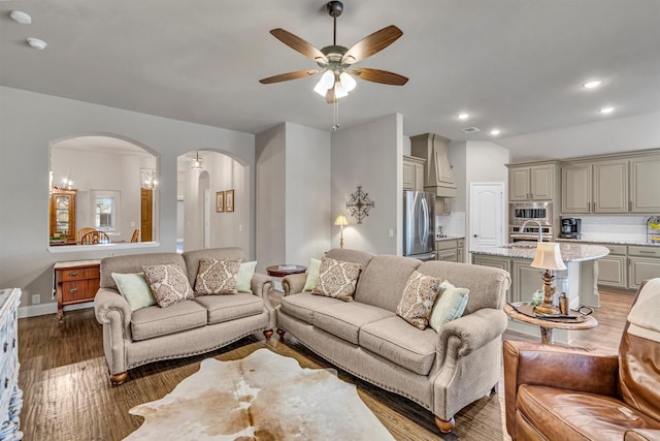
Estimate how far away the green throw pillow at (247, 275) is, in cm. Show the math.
Endpoints: (248, 261), (242, 292)
Actual size ≈ 36.2 cm
Apparent size = √((248 − 242)² + (292 − 261)²) = 32 px
Focal length ≈ 320 px
Distance from the camera = focal length × actual size / apparent size = 320 × 36.2 / 32 = 362.0 cm
